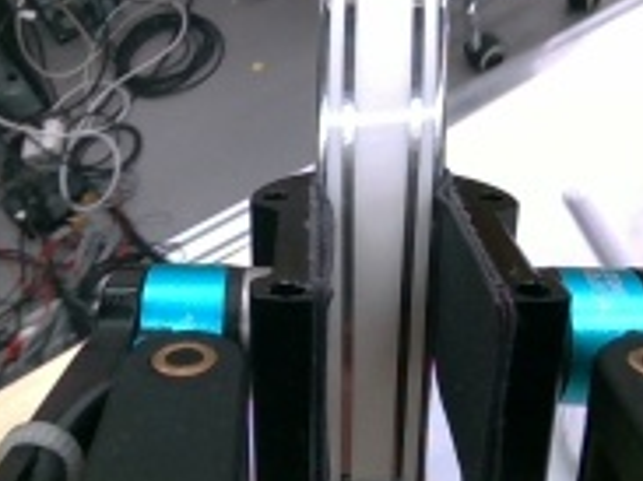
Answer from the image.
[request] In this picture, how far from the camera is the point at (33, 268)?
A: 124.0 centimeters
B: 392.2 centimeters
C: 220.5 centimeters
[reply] A
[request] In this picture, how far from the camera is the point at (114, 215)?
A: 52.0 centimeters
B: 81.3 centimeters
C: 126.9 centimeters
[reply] C
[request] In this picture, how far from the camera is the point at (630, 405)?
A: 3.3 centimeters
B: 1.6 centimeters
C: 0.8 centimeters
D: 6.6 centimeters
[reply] D
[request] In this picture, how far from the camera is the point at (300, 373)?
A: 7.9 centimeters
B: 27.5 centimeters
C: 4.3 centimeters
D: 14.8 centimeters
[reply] A
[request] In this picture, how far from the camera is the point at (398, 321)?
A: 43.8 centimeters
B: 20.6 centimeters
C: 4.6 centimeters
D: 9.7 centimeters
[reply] D
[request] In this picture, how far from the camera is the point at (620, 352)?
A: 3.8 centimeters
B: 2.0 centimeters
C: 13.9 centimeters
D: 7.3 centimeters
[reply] D
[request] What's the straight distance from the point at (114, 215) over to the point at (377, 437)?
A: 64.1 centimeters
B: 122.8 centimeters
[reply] B
